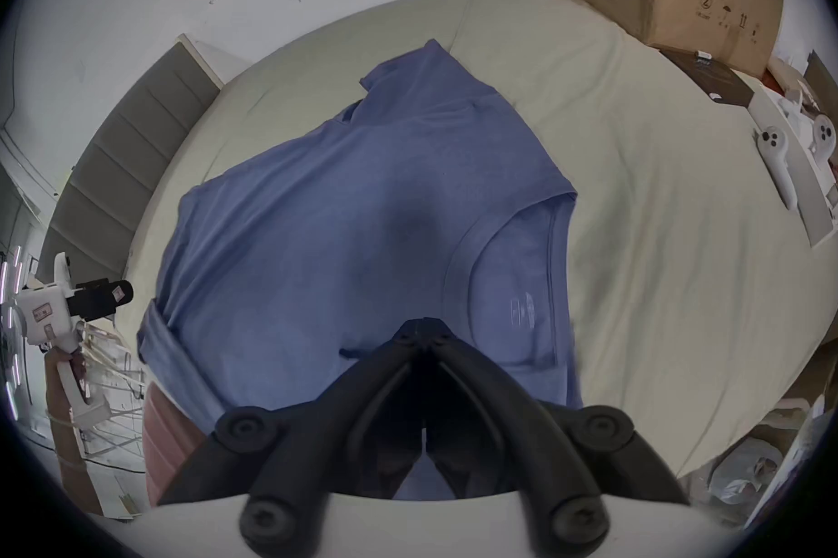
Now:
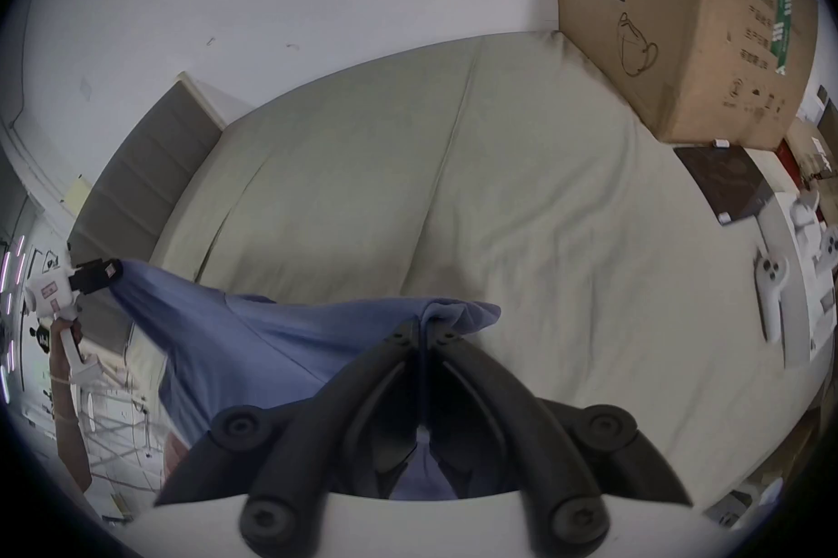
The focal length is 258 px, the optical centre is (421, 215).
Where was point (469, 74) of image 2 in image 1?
[467, 5]
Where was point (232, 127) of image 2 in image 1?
[230, 85]
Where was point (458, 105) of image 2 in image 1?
[460, 21]
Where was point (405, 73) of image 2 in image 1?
[406, 10]
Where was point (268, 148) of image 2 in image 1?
[272, 81]
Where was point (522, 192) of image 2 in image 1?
[529, 63]
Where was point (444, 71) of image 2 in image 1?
[443, 4]
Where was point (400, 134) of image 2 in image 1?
[408, 42]
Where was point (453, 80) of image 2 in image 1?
[453, 9]
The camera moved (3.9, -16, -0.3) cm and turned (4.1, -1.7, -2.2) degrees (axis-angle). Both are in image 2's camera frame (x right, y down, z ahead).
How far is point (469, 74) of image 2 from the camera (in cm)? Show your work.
Match in image 1: (467, 5)
Lens distortion: too large to triangulate
Depth: about 53.8 cm
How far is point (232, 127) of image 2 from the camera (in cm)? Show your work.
Match in image 1: (230, 85)
Lens distortion: too large to triangulate
Depth: about 91.5 cm
